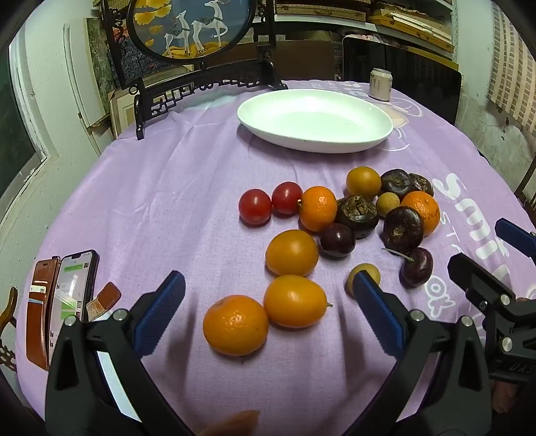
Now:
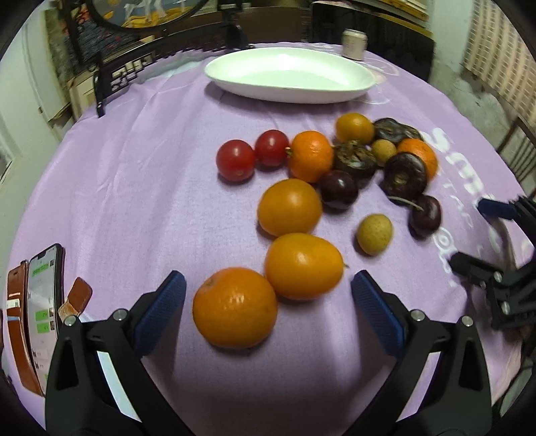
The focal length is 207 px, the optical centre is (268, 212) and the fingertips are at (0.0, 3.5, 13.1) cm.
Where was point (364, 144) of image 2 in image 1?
[370, 197]
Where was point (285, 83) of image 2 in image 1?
[307, 134]
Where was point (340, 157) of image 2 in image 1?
[344, 210]
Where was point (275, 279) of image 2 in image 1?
[270, 308]
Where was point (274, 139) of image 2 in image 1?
[289, 191]
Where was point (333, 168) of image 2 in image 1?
[335, 221]
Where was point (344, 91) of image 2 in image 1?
[360, 142]
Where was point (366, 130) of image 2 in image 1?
[373, 184]
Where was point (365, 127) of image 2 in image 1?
[372, 181]
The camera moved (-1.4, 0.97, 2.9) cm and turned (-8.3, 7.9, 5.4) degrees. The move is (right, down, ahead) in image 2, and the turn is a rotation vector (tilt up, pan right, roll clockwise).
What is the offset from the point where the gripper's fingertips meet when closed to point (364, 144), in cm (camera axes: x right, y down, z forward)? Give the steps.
Match in image 1: (370, 197)
Lens distortion: large, but it has little effect on this depth
With the camera's turn undone = (370, 197) rotated by (8.3, -7.9, -5.4) degrees = (335, 160)
Disparity in x = 335 − 364 = -29 px
Pixels from centre = 335 − 268 = 67 px
Depth = (focal length × move right − pixels from centre × move ahead) ÷ disparity = (207 × (-1.4) − 67 × 2.9) ÷ (-29) = (-289.8 − 194.3) ÷ (-29) = -484.1 ÷ (-29) = 16.7 cm
Right of the camera ≈ 8.8 cm
Down from the camera ≈ -6.2 cm
From the fingertips = (right, down, depth) − fingertips = (8.8, -6.2, 16.7) − (0.0, 3.5, 13.1) = (8.8, -9.7, 3.6) cm
Would closing now pinch that exact spot? no
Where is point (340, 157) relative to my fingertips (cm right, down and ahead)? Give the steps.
Match in image 1: (344, 210)
Lens distortion: small
With the camera's turn undone = (344, 210) rotated by (8.3, -7.9, -5.4) degrees = (312, 175)
Disparity in x = 312 − 340 = -28 px
Pixels from centre = 312 − 268 = 44 px
Depth = (focal length × move right − pixels from centre × move ahead) ÷ disparity = (207 × (-1.4) − 44 × 2.9) ÷ (-28) = (-289.8 − 127.6) ÷ (-28) = -417.4 ÷ (-28) = 14.9 cm
Right of the camera ≈ 5.6 cm
Down from the camera ≈ -4.3 cm
From the fingertips = (right, down, depth) − fingertips = (5.6, -4.3, 14.9) − (0.0, 3.5, 13.1) = (5.6, -7.8, 1.8) cm
Would closing now pinch that exact spot? no
